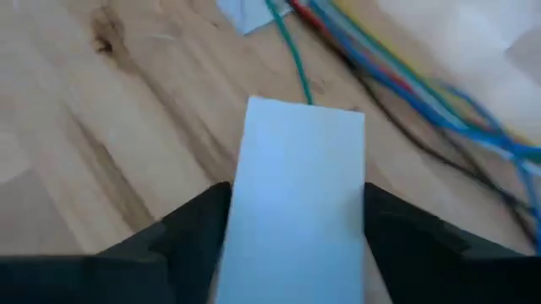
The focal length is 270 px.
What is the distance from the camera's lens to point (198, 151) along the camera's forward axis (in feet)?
0.314

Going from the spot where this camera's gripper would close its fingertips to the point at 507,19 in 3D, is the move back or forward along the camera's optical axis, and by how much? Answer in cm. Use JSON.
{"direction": "forward", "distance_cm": 2.1}

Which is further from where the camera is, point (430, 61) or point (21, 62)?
point (430, 61)

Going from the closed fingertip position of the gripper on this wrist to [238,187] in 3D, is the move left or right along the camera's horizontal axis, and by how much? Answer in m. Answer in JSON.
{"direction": "left", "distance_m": 0.022}

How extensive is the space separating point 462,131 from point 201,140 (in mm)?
105

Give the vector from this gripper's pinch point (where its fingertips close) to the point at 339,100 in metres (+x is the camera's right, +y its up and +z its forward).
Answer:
(0.017, 0.040, 0.002)

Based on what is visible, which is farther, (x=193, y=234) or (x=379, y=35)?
(x=379, y=35)

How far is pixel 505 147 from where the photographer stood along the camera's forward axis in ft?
0.368

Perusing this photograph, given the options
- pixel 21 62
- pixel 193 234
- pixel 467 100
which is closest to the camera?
pixel 193 234

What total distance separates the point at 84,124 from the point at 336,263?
9.9 cm

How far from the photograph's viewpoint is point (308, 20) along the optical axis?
12.2 centimetres

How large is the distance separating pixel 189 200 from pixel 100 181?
0.029m

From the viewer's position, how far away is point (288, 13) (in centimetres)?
12.2

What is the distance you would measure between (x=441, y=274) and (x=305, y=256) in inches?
1.71

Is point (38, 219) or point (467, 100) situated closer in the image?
point (38, 219)

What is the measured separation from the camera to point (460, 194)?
104 mm

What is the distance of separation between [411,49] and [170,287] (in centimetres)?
13.0

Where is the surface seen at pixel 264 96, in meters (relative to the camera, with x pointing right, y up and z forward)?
(-0.003, 0.022, 0.108)

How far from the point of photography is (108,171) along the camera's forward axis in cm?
8.9

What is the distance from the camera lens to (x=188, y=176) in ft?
0.304

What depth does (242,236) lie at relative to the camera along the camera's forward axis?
95 millimetres

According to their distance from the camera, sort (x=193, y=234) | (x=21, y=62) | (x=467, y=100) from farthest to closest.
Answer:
(x=467, y=100) → (x=21, y=62) → (x=193, y=234)

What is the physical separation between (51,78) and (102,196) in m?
0.047

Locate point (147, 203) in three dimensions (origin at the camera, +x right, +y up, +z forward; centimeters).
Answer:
(-4.0, -1.6, 8.8)

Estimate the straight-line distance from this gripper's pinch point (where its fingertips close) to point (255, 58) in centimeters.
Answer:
5.9

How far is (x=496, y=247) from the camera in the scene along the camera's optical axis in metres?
0.060

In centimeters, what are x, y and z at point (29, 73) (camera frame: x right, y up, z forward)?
(-8.5, 2.8, 9.5)
